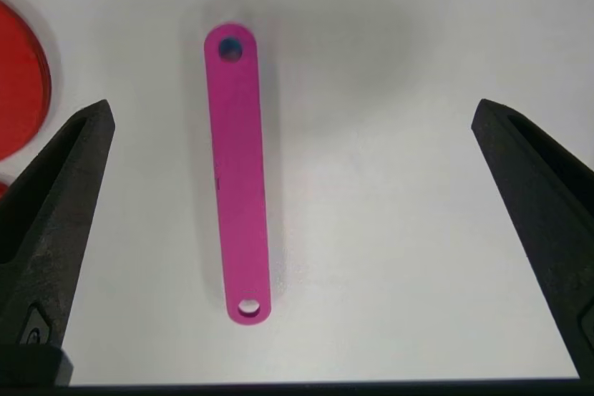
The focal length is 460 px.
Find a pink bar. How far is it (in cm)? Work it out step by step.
Pixel: (233, 87)
Endpoints: (215, 175), (263, 172)
Apparent size = √((263 - 215)² + (175 - 172)²) = 48 px
True size ≈ 1.9 cm
Distance from the camera = focal length · true size / apparent size = 460 · 1.9 / 48 = 18.2 cm
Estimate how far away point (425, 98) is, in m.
0.189
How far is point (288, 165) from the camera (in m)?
0.195
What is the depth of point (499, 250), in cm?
20.9
